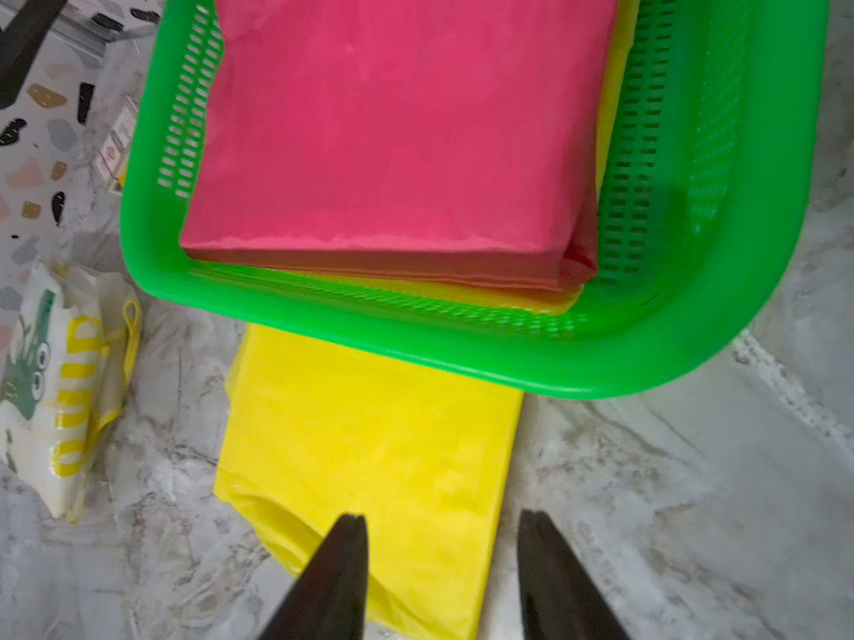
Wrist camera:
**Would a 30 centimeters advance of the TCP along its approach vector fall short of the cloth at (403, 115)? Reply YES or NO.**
NO

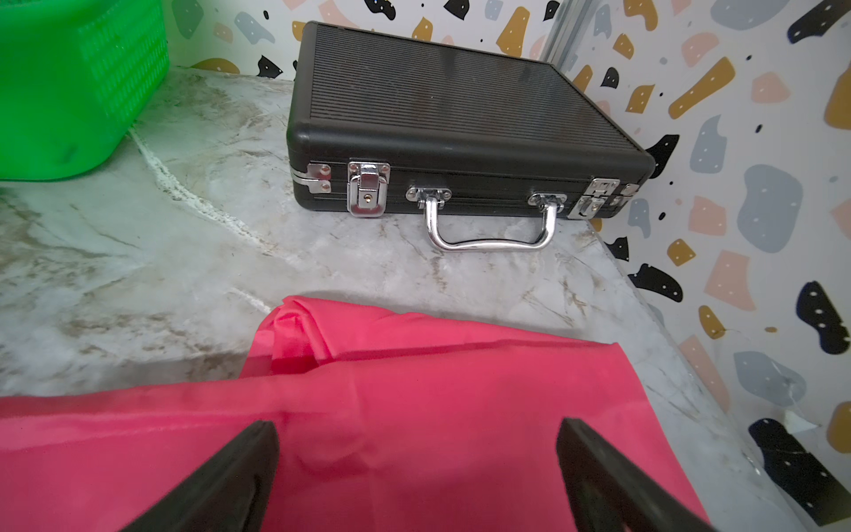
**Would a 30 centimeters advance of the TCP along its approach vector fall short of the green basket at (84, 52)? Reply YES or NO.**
NO

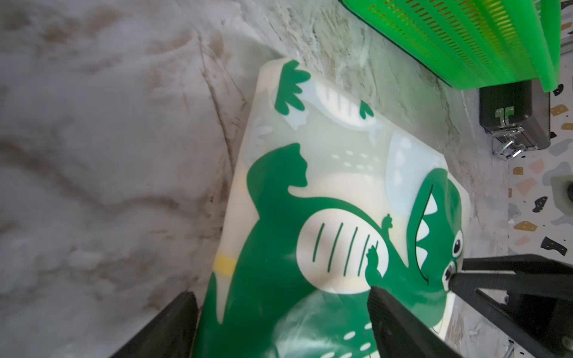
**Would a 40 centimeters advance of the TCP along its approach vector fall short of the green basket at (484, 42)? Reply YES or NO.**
NO

